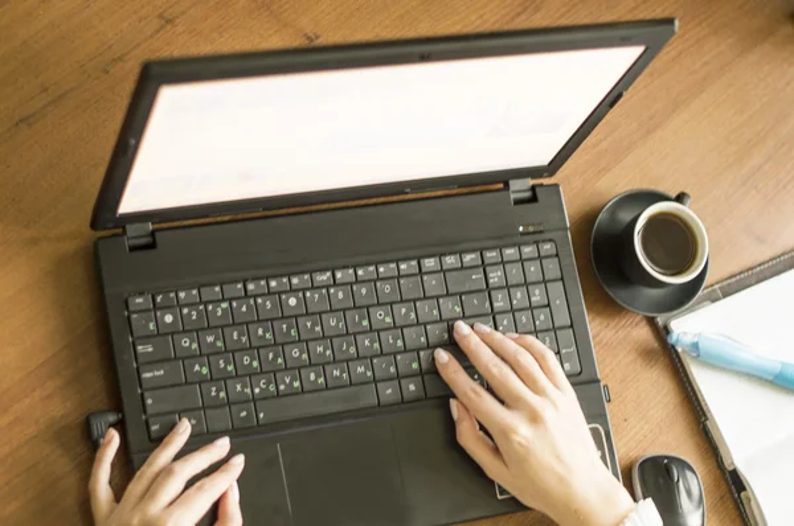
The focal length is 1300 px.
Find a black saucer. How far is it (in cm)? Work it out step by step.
Location: (613, 267)
Edges: (606, 204), (663, 313)
Span in the image = sqrt((663 - 606)^2 + (313 - 204)^2) = 123 px
True span ≈ 10.2 cm
Distance from the camera = focal length * true span / span in the image = 1300 * 10.2 / 123 = 107.8 cm
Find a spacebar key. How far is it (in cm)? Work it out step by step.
Location: (316, 403)
Edges: (257, 413), (375, 394)
Span in the image = sqrt((375 - 257)^2 + (413 - 394)^2) = 120 px
True span ≈ 9.0 cm
Distance from the camera = focal length * true span / span in the image = 1300 * 9.0 / 120 = 97.5 cm
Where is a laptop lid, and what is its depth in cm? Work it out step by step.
Location: (365, 119)
Edges: (111, 163), (675, 28)
Span in the image = sqrt((675 - 111)^2 + (163 - 28)^2) = 580 px
True span ≈ 40.2 cm
Distance from the camera = focal length * true span / span in the image = 1300 * 40.2 / 580 = 90.1 cm
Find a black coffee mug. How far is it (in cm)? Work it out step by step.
Location: (664, 245)
Edges: (634, 282), (690, 198)
Span in the image = sqrt((690 - 634)^2 + (282 - 198)^2) = 101 px
True span ≈ 8.1 cm
Distance from the camera = focal length * true span / span in the image = 1300 * 8.1 / 101 = 104.3 cm
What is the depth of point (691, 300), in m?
1.08
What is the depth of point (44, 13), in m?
1.00
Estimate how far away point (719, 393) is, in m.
1.08
